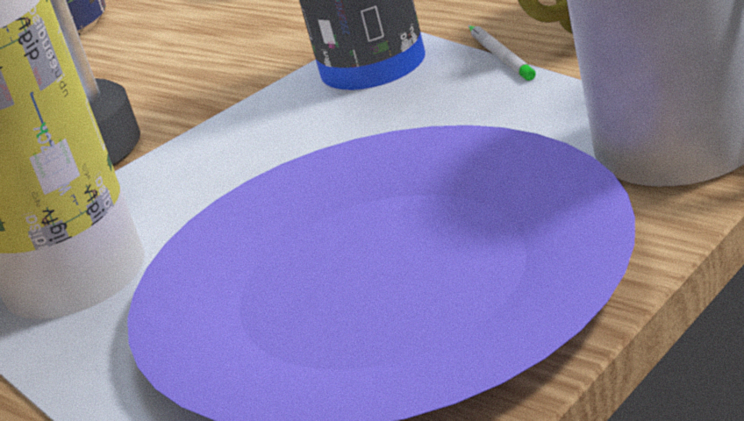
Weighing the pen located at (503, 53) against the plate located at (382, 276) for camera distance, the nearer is the plate.
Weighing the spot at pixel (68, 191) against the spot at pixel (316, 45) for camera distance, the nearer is the spot at pixel (68, 191).
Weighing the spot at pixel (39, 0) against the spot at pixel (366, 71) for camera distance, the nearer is the spot at pixel (39, 0).
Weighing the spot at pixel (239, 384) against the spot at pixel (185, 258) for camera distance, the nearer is the spot at pixel (239, 384).
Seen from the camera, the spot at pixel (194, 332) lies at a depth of 0.64 m.
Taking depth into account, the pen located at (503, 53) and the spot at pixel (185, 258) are 0.24 m apart.
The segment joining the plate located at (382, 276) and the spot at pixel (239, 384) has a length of 0.09 m.
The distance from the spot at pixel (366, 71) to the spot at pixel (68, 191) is 0.22 m.
